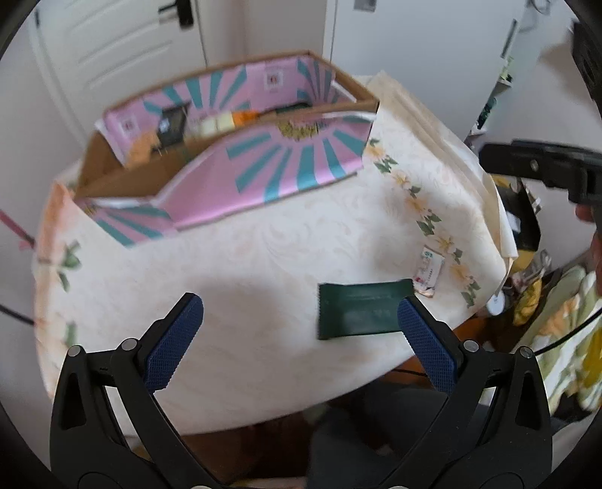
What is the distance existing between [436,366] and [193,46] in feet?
3.89

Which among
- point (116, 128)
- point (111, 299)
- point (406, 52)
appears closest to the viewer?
point (111, 299)

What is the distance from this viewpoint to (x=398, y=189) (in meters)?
0.26

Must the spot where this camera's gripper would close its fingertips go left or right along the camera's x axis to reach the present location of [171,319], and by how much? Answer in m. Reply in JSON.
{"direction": "left", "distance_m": 0.052}

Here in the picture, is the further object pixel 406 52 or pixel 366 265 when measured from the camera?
pixel 406 52

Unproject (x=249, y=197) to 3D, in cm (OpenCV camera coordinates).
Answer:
(-5.3, -3.4, 23.3)

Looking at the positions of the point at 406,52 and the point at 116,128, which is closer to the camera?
the point at 116,128

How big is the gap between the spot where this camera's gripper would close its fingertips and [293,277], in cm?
7.9

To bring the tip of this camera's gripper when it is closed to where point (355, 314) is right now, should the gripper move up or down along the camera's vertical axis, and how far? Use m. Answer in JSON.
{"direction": "down", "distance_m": 0.038}

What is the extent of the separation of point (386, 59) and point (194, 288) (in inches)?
20.37

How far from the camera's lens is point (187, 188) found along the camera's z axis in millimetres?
181

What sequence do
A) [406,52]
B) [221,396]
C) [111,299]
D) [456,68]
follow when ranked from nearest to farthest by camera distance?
1. [221,396]
2. [111,299]
3. [406,52]
4. [456,68]

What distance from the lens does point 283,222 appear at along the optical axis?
0.776 ft

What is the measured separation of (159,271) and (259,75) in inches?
10.81

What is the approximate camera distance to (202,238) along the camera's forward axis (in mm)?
225

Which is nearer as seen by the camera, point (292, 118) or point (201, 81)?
point (292, 118)

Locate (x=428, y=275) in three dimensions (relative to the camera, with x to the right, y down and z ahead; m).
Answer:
(0.128, 0.046, 0.203)

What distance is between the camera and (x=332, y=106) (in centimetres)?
17.8

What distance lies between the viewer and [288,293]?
201mm

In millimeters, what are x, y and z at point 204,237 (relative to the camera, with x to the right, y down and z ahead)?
(-100, 8, 225)

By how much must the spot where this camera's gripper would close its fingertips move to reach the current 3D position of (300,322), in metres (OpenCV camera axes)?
(0.000, 0.045, 0.058)

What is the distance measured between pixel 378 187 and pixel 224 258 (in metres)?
0.19

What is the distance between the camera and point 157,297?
19.1 cm

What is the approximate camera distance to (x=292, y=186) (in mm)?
244

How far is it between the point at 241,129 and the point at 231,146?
16mm

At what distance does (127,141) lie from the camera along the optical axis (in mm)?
246

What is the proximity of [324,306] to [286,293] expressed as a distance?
0.117ft
